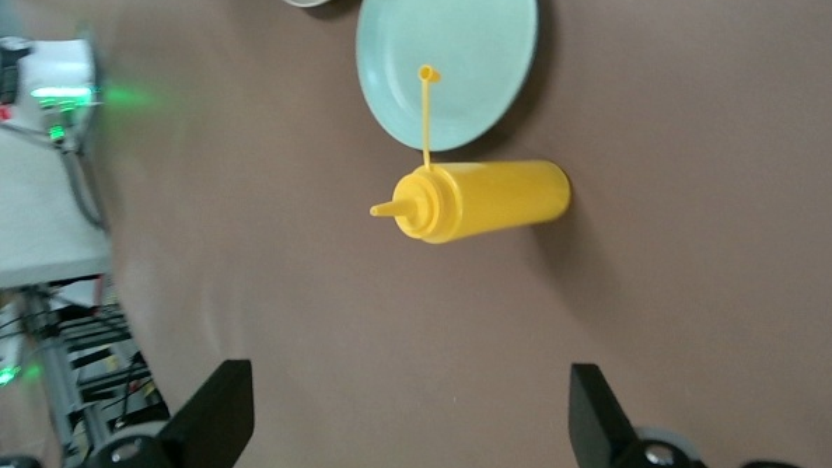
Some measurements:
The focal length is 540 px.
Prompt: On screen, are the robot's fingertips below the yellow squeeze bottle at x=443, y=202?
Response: Yes.

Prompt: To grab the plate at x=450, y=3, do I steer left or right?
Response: Right.

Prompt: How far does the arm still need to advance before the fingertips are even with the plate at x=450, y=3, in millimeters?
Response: Roughly 335 millimeters.

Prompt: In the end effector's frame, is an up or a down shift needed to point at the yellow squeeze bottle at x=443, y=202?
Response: Up.

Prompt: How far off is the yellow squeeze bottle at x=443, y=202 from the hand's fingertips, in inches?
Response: Roughly 5.5 inches.

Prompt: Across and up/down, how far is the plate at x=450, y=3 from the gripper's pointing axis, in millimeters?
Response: Right 13 millimeters / up 175 millimeters.

